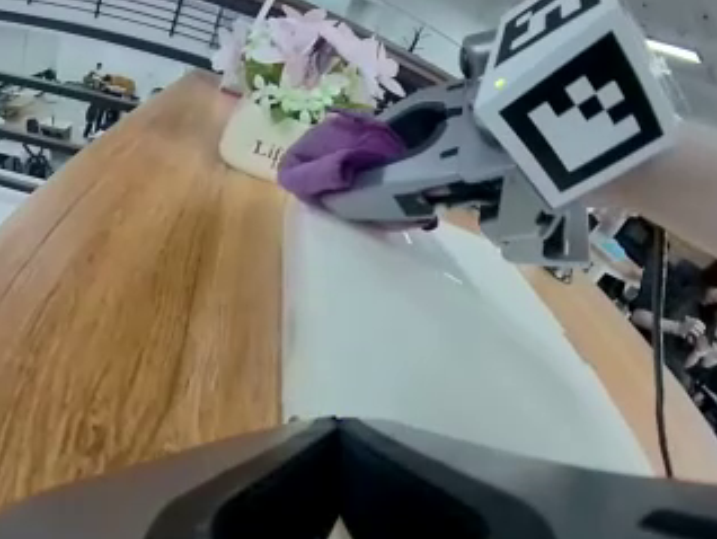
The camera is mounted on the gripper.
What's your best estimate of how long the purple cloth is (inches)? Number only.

3.0

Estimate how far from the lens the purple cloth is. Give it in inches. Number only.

8.3

